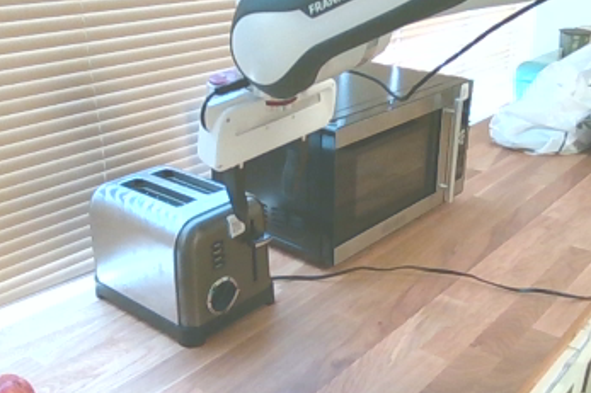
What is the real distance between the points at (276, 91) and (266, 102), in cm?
15.2
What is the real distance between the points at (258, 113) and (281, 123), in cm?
4.6
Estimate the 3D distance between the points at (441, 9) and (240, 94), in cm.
29.8
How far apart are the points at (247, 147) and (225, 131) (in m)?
0.05
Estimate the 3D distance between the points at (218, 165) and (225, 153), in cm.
1.6
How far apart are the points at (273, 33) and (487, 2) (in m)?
0.18
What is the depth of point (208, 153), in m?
0.77
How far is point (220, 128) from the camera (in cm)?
75.1
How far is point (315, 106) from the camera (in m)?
0.85
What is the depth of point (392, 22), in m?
0.55
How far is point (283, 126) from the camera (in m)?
0.83
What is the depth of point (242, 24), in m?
0.62
